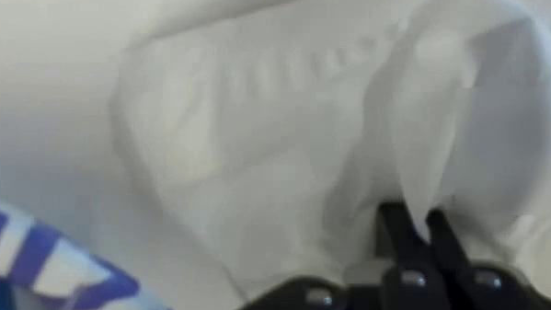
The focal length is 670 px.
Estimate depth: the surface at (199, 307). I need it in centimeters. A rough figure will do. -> around 17 cm
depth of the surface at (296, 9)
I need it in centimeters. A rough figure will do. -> around 15 cm
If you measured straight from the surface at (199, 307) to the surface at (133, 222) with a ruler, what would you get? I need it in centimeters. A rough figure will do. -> around 3 cm
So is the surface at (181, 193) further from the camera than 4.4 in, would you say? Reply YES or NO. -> YES
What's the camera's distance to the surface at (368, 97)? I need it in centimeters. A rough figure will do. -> around 15 cm
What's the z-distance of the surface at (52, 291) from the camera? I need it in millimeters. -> around 115 mm
